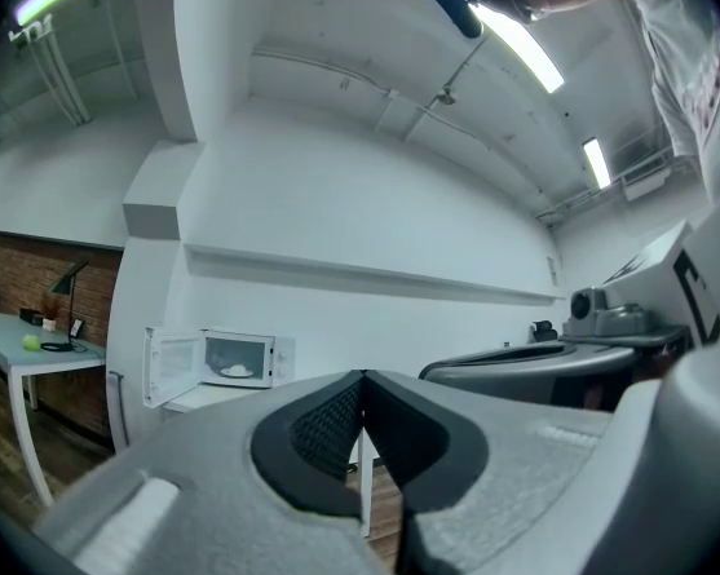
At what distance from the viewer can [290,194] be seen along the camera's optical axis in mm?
1250

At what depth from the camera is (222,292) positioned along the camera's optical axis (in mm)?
1115

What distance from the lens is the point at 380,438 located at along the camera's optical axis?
89 millimetres

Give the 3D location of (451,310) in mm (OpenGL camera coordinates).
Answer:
(882, -232, -1766)

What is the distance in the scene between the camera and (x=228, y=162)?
1116 millimetres

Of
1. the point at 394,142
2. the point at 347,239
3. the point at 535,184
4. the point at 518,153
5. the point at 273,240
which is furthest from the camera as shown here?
the point at 535,184

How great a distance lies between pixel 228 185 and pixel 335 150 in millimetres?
946

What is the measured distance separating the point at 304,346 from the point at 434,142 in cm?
262.5

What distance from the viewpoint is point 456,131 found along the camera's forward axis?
1.74 m

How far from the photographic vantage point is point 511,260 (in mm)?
2155

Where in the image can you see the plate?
(229, 372)

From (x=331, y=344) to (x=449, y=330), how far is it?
1.10 meters

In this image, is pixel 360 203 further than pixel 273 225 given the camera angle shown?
Yes

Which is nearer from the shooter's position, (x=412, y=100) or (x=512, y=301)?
(x=412, y=100)

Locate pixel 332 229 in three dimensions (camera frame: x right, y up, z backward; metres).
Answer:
(-0.190, 0.403, -1.309)

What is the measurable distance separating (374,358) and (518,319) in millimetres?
2244

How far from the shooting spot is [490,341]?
1.90 m

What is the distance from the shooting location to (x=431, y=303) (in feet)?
5.54
